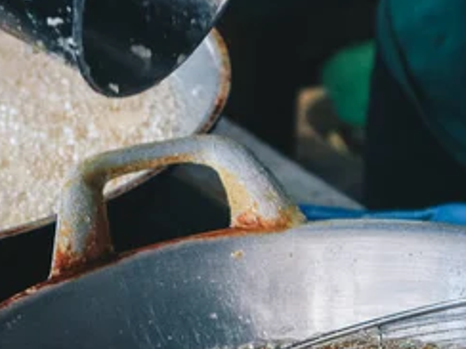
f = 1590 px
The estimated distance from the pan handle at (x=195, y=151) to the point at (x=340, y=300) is 9.1 centimetres.
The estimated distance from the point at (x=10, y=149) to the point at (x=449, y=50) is 25.8 centimetres.
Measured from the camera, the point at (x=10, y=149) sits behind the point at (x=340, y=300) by 18.6 centimetres.
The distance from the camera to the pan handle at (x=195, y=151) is 66.5 centimetres.
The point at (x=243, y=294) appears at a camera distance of 68.9 centimetres.
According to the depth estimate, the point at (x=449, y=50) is 91.9 centimetres from the camera.
